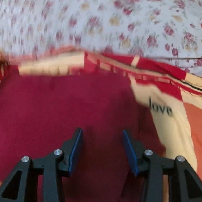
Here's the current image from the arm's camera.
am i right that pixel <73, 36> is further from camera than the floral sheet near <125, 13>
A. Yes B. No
A
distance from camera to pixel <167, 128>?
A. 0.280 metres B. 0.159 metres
B
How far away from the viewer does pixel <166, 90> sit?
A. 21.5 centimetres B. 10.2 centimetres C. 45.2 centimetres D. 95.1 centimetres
A
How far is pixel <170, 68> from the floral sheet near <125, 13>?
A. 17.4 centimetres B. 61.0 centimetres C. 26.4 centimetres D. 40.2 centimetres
A
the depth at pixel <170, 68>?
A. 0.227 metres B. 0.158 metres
A
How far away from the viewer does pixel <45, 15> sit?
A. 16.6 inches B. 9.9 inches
B
